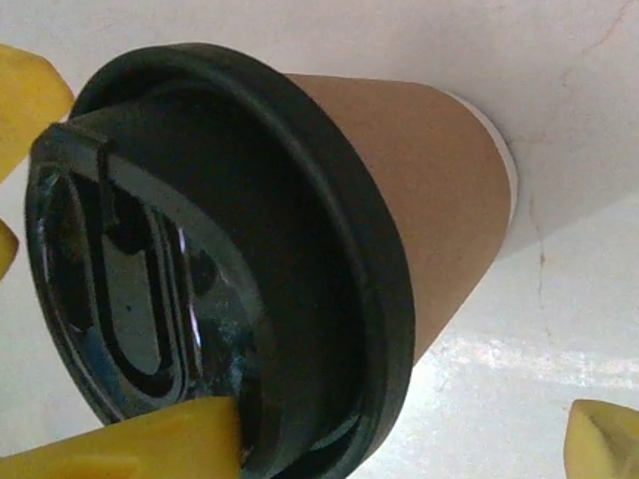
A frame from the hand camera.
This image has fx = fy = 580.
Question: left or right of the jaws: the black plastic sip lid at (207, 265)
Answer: Left.

